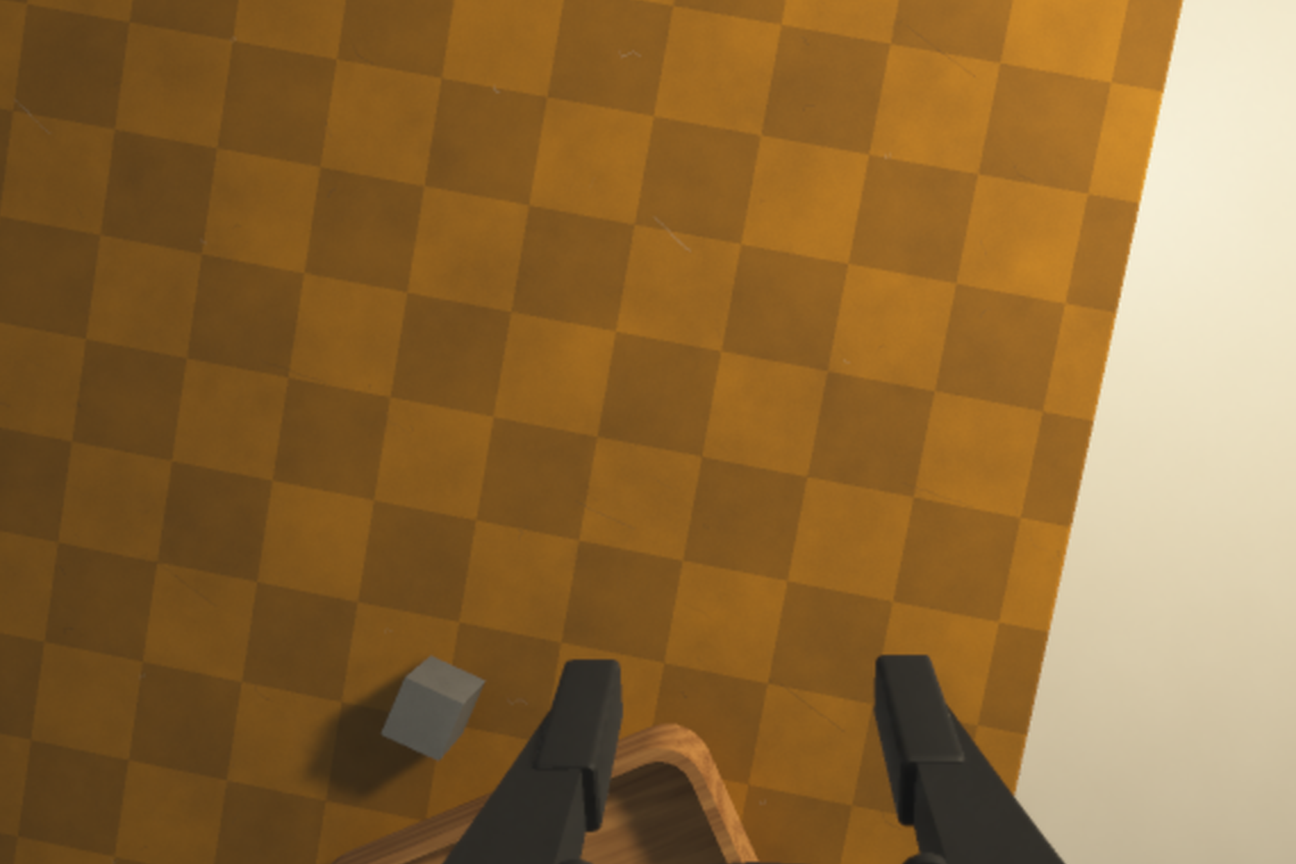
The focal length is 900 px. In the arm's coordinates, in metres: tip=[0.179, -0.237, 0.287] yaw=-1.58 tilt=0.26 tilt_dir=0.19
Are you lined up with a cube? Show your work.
Cube: pixel (433, 708)
Where the gripper would land: (775, 480)
Offset right in the image ~ -0.146 m
Offset up in the image ~ -0.092 m
Image right, in the arm's axes = (cos(yaw), sin(yaw)) = (cos(-1.58), sin(-1.58)) = (-0.009, -1.000)
Image up, in the arm's axes = (-sin(yaw), cos(yaw)) = (1.000, -0.009)
Move = offset right * image right + offset up * image up = -0.146 * (-0.009, -1.000) + (-0.092) * (1.000, -0.009) = (-0.091, 0.147) m
New position = tip + move = (0.179, -0.237) + (-0.091, 0.147) = (0.088, -0.090) m
Distance to move = sqrt((-0.091)**2 + 0.147**2) = 0.173 m
Lined up (within 0.02 m)? 0.173 >= 0.02, so no
